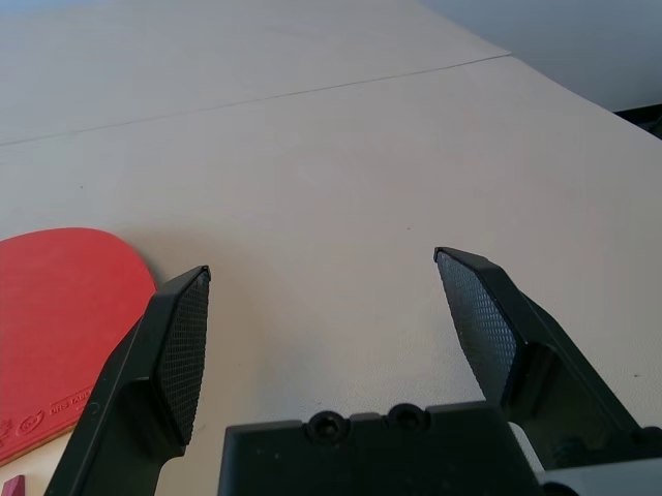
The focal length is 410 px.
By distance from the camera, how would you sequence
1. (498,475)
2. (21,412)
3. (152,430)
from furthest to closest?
(21,412) > (152,430) > (498,475)

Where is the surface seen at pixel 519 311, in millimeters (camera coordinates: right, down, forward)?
(44, 14, 91)

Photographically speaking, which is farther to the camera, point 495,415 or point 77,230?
point 77,230

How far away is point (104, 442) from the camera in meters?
0.070

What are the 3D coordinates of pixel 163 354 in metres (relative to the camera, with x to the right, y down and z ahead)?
(-0.035, 0.023, 0.087)

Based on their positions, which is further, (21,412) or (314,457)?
(21,412)

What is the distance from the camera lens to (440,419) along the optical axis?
63 mm

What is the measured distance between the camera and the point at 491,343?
0.096 m

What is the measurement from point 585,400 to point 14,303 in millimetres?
230

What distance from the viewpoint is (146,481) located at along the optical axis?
8.3 cm

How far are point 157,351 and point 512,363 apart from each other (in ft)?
0.249

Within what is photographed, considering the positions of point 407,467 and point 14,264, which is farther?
point 14,264

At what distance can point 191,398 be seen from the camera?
0.328ft

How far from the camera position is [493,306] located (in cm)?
9.5

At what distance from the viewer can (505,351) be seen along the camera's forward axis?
90 millimetres

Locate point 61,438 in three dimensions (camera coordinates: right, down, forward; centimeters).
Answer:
(-10.1, 7.3, 15.3)

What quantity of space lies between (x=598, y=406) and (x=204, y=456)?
13.6 cm

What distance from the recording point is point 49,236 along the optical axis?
221 millimetres

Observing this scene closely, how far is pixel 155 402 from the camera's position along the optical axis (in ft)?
0.273

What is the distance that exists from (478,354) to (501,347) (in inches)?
0.58

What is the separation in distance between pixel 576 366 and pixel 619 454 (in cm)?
1.7

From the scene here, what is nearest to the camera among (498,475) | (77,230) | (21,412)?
(498,475)

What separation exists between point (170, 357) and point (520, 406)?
80 mm
